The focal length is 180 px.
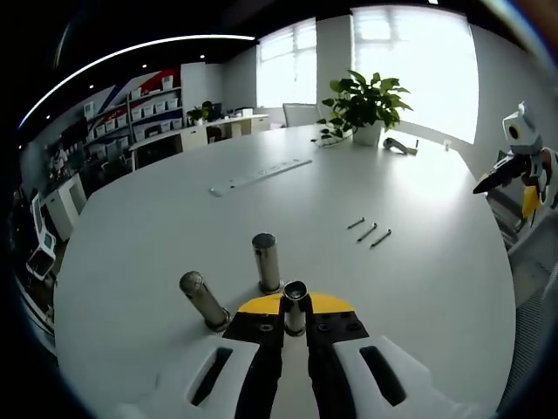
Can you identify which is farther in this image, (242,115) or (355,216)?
(242,115)

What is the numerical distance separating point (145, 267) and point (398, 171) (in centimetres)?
63.5

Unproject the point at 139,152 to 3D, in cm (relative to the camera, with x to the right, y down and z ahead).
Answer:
(-376.3, -152.3, 322.6)

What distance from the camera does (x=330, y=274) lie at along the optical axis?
0.639 ft

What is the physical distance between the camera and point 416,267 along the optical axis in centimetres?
19.1

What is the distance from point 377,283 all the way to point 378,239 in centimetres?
7.4

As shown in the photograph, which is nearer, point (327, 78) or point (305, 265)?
point (305, 265)

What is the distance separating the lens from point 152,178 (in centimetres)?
47.3

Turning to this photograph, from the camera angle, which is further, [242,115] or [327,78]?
[242,115]

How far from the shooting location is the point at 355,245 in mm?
232

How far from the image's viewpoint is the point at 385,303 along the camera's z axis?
15.7 centimetres

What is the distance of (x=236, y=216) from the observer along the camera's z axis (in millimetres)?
290

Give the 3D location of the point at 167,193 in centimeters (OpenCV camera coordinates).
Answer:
(-30.1, -5.0, 37.3)

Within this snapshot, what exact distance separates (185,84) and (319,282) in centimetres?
564.2

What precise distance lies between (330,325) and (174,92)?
5648 millimetres

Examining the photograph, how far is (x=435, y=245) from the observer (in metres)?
0.220

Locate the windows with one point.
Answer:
(415, 71)

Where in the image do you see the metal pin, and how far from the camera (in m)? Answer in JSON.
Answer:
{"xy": [295, 304], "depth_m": 0.100}

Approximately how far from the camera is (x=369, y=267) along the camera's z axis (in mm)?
200
